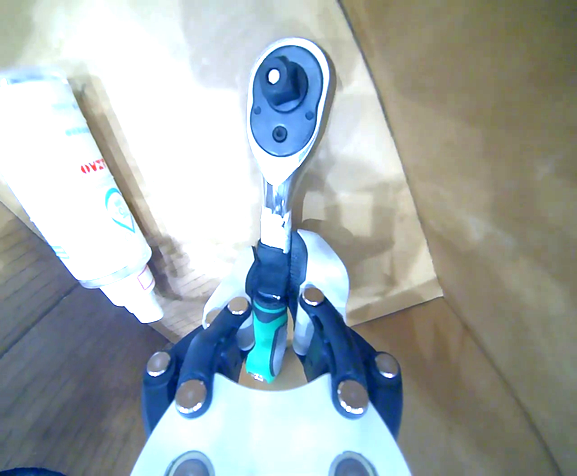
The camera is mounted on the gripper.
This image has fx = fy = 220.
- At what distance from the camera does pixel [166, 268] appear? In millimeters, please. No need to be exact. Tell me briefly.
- Somewhere near 153 mm.
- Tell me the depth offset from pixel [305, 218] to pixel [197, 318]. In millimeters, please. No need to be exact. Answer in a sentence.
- It's 44 mm deeper.
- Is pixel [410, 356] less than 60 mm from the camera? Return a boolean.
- False
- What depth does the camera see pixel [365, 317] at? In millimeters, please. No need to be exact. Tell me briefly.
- About 168 mm.
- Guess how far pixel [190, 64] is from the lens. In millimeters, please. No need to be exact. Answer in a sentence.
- I'd estimate 96 mm.
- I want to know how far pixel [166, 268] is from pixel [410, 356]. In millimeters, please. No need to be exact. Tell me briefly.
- Estimated: 174 mm.
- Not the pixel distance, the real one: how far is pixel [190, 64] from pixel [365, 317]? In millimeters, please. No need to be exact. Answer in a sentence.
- They're about 193 mm apart.
